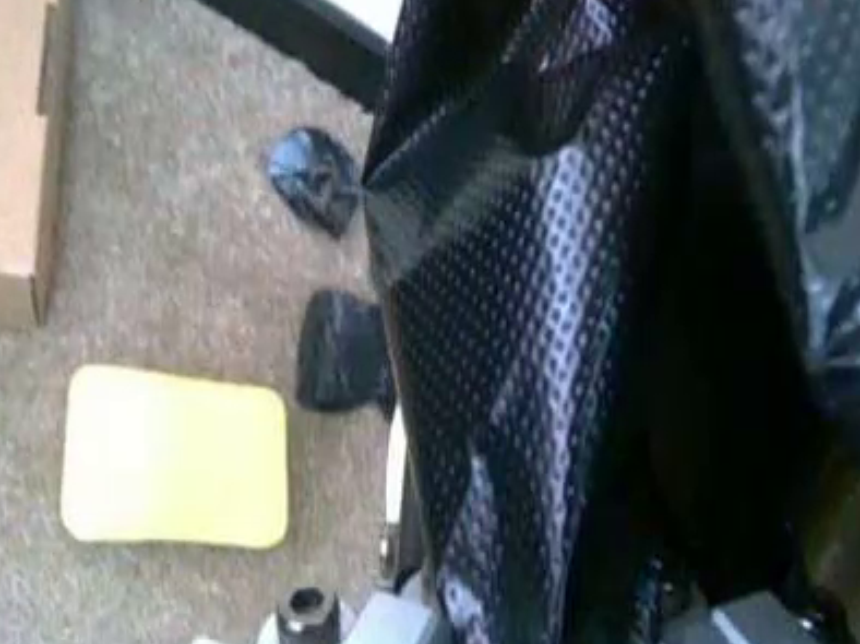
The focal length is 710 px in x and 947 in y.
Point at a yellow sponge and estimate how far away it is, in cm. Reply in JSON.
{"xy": [175, 459], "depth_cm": 37.4}
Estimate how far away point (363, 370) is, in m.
0.460
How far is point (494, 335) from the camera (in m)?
0.086
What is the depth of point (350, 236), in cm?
48.2
